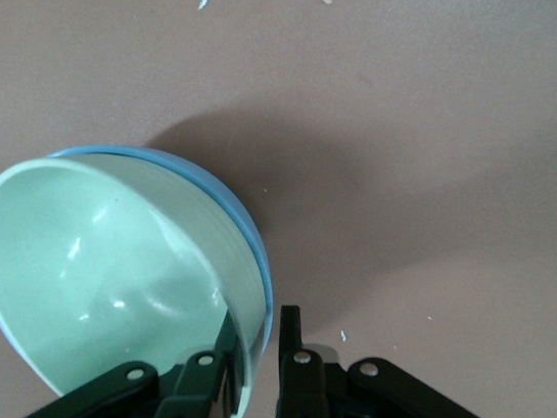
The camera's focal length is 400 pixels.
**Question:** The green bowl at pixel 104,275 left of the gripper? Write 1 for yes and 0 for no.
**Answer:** 1

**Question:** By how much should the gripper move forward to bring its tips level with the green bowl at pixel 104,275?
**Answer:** approx. 39 mm

